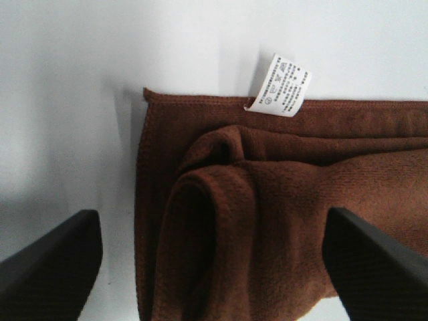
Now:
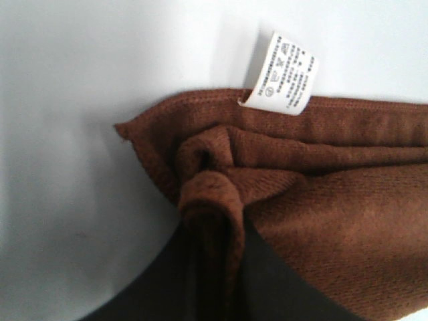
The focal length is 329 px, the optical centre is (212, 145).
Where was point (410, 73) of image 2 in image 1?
[393, 76]
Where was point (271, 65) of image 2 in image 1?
[270, 80]
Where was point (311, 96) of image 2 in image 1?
[305, 100]
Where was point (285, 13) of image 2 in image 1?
[281, 37]
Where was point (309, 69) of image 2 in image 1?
[302, 82]
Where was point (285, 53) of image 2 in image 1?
[283, 71]
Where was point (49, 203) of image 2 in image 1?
[115, 189]
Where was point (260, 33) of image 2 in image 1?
[262, 55]
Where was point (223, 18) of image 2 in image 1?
[233, 46]
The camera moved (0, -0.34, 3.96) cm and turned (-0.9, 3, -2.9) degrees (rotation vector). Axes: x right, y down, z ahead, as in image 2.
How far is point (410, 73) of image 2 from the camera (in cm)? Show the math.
In image 1: (393, 76)
Lens distortion: small
Without the rotation = (393, 76) rotated by (0.9, -3, 2.9) degrees = (375, 81)
Disparity in x = 375 - 410 = -35 px
Pixels from centre = 375 - 212 = 163 px
Depth = (focal length * move right - pixels from centre * move ahead) / disparity = (329 * 0 - 163 * 3.96) / (-35) = (0 - 645.48) / (-35) = -645.48 / (-35) = 18.4 cm
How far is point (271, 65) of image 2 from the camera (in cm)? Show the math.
In image 1: (270, 80)
Lens distortion: small
Without the rotation = (270, 80) rotated by (0.9, -3, 2.9) degrees = (256, 78)
Disparity in x = 256 - 271 = -15 px
Pixels from centre = 256 - 212 = 44 px
Depth = (focal length * move right - pixels from centre * move ahead) / disparity = (329 * 0 - 44 * 3.96) / (-15) = (0 - 174.24) / (-15) = -174.24 / (-15) = 11.6 cm
